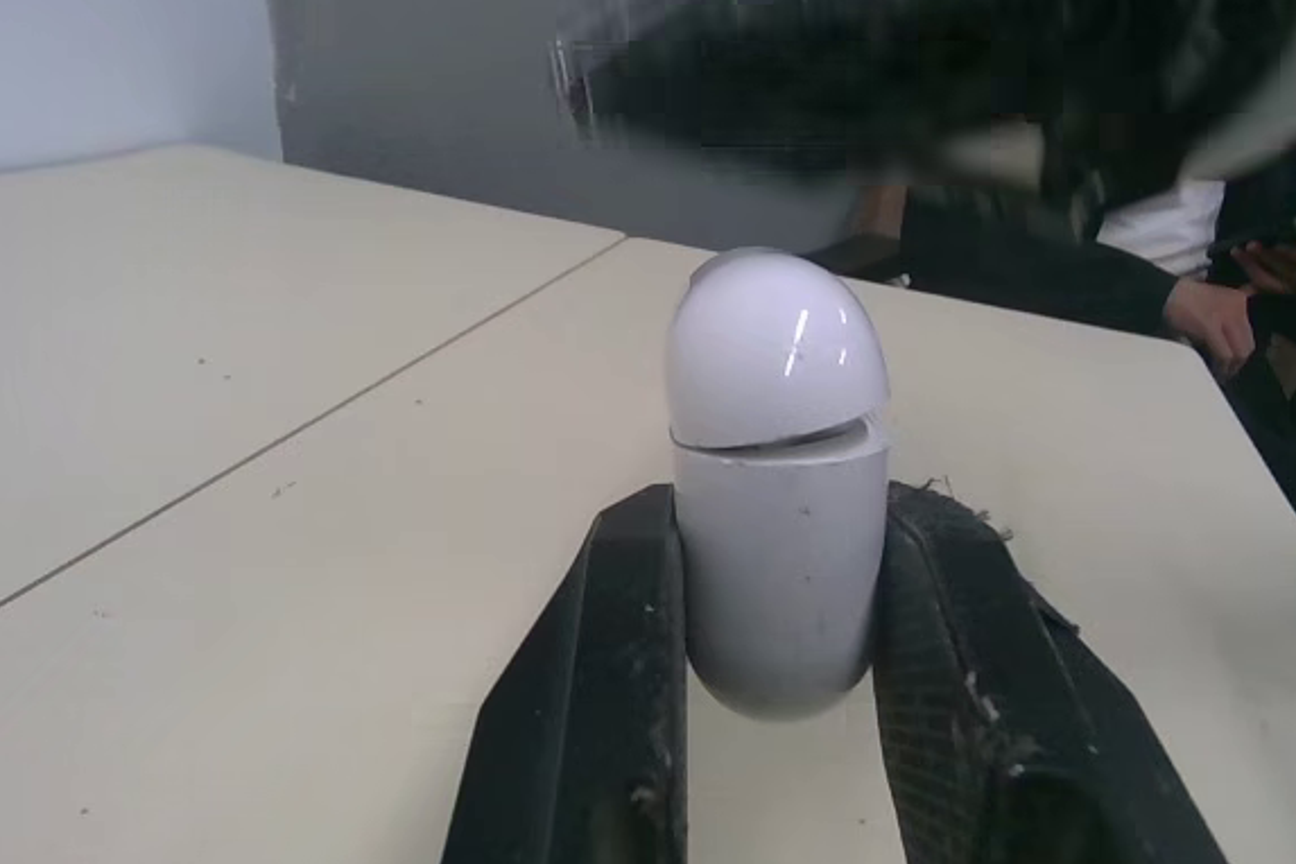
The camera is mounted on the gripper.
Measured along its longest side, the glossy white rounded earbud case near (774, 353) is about 4.2 cm.
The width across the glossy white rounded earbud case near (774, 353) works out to 1.9 cm.
